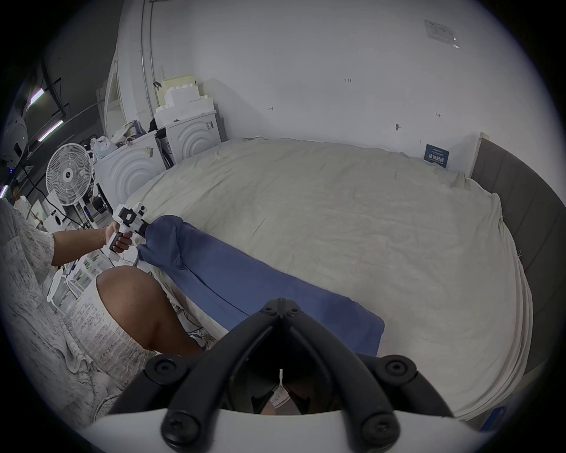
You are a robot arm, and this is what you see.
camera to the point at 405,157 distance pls 0.767 m, roughly.
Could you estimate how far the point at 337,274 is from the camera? Approximately 0.306 m.
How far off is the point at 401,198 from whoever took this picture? Roughly 0.461 m.
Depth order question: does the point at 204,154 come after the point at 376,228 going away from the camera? Yes.
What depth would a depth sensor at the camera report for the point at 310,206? It's about 0.470 m away.
